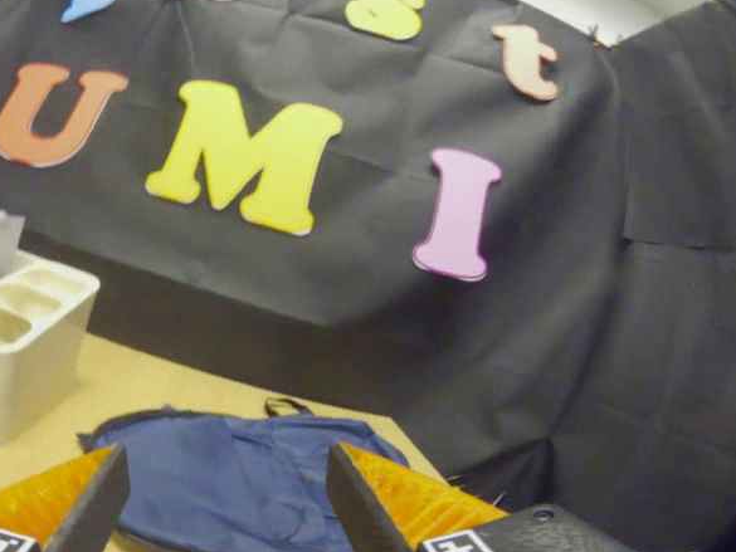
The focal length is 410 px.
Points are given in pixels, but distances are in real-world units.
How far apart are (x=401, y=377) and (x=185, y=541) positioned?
0.659 metres

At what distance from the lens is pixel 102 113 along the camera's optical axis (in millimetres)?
655

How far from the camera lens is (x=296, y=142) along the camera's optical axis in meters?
0.781

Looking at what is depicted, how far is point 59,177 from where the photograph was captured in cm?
62.5

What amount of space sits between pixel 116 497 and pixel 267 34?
0.994m

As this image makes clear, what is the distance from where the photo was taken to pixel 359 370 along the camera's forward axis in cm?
83.2

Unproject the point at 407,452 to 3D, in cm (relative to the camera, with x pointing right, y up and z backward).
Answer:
(9.8, -37.6, -71.3)

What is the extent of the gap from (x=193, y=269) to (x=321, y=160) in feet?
1.194

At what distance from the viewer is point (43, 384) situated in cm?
31.4

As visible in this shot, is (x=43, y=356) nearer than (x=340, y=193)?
Yes

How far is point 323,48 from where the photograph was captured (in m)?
0.808

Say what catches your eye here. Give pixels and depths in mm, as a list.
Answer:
- schoolbag (232, 483): 327 mm

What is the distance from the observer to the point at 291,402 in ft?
2.441

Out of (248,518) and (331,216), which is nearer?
(248,518)

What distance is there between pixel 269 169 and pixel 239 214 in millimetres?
123

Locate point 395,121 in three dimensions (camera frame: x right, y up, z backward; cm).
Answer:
(8.2, 38.3, -84.2)

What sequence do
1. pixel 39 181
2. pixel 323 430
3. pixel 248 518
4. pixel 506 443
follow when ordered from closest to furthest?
pixel 248 518 < pixel 323 430 < pixel 39 181 < pixel 506 443

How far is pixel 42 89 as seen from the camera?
598 mm
